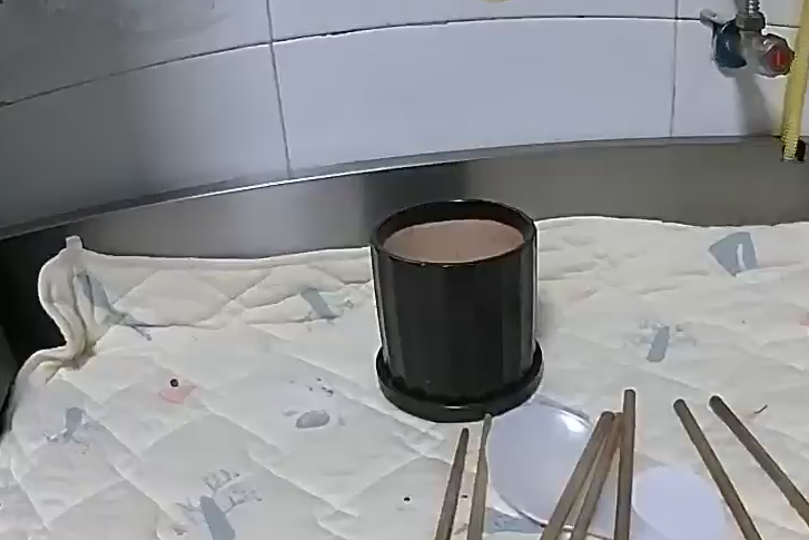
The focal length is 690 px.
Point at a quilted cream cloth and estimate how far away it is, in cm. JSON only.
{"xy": [213, 430], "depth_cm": 44.0}
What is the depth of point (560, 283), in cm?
56.1
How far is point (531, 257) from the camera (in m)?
0.412
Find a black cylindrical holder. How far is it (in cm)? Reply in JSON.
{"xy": [453, 268], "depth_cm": 38.3}
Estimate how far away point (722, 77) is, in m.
0.541
